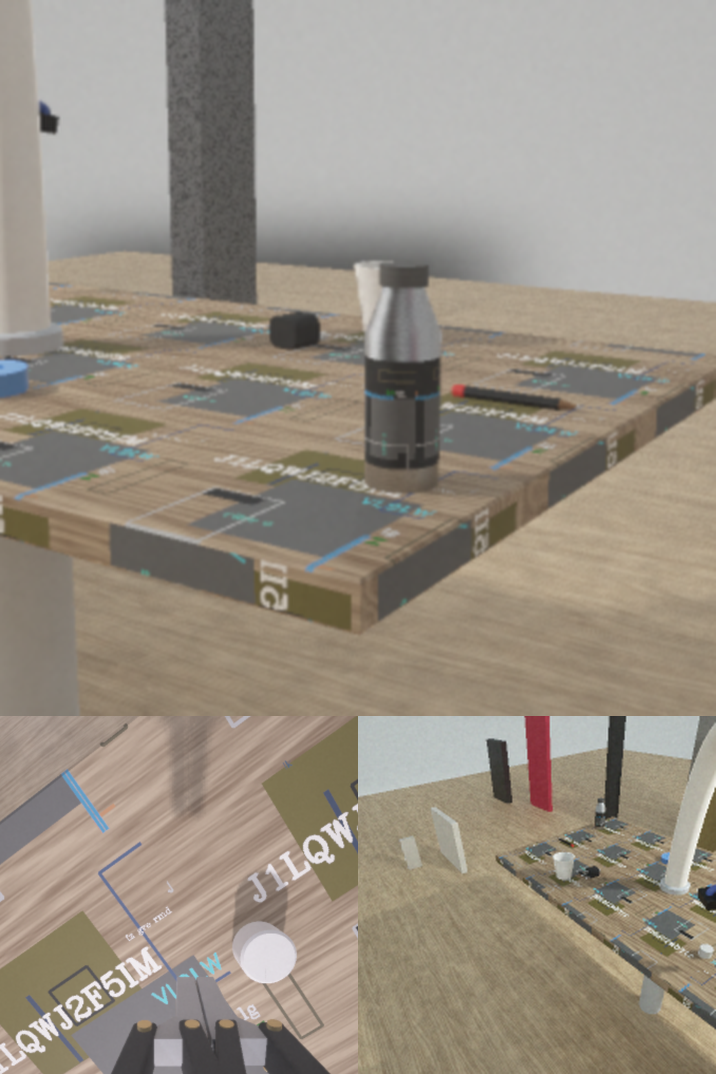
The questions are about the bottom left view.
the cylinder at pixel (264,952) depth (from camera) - 19 cm
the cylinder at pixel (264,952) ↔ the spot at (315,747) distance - 11 cm
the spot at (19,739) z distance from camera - 74 cm
